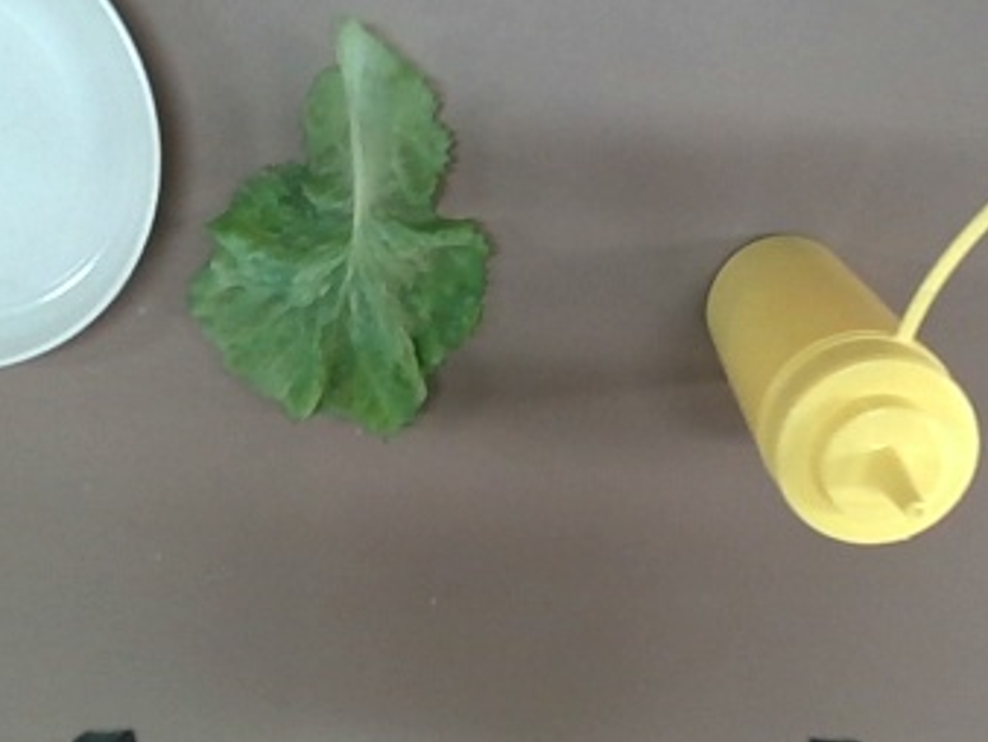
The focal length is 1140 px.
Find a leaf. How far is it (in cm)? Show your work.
Position in the image: (340, 290)
Endpoints: (264, 393), (443, 126)
Size in pixels = sqrt((443 - 264)^2 + (393 - 126)^2) = 321 px
Physical size ≈ 14.1 cm
Distance = focal length * physical size / size in pixels = 1140 * 14.1 / 321 = 50.1 cm
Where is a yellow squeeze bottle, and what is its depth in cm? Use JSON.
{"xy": [866, 436], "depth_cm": 32.9}
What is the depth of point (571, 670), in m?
0.551
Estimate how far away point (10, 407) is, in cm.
50.9
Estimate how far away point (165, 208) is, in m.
0.481
